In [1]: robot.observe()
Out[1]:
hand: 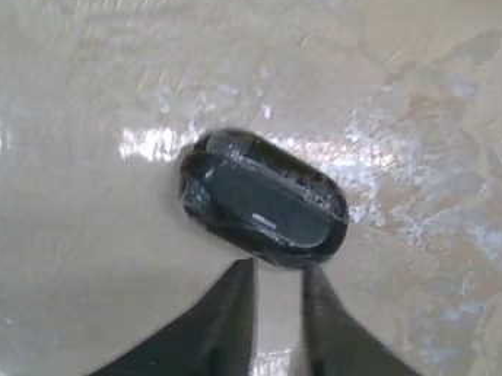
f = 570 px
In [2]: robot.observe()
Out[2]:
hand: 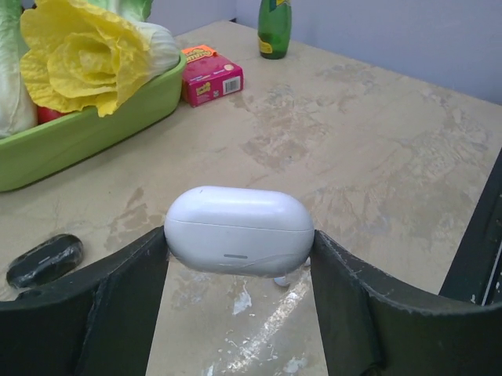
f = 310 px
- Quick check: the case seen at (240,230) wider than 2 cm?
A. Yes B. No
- A. Yes
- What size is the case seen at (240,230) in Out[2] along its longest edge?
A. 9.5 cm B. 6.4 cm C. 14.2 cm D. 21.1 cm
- B. 6.4 cm
